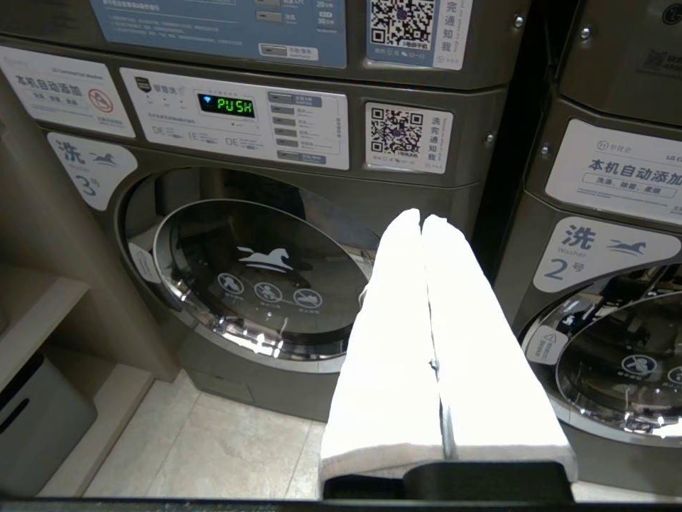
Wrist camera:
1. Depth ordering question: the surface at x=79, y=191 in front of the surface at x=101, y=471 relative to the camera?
yes
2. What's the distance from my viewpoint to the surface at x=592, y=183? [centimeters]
51.1 cm
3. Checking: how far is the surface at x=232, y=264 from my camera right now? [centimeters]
83.7 cm
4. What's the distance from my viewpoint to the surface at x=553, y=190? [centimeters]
53.9 cm
